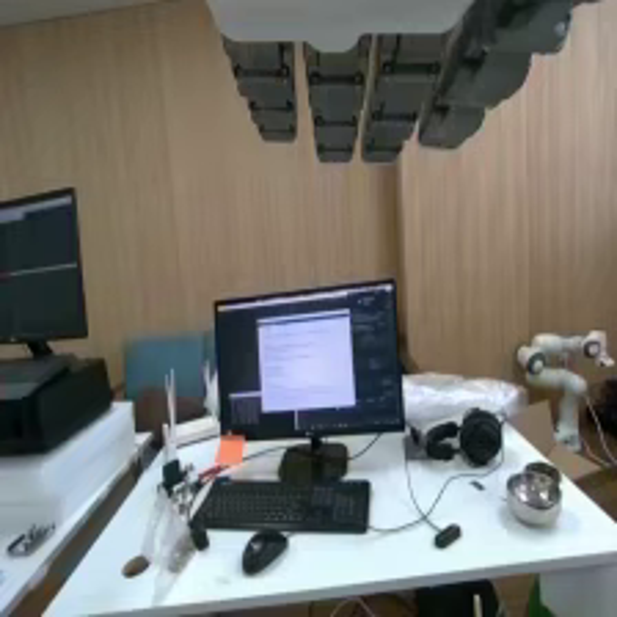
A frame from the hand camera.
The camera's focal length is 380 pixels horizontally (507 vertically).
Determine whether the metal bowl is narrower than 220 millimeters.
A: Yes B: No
A
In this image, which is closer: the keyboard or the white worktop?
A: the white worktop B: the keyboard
A
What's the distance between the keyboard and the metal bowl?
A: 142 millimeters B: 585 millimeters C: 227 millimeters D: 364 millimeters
B
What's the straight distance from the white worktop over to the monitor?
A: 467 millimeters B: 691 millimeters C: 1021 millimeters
A
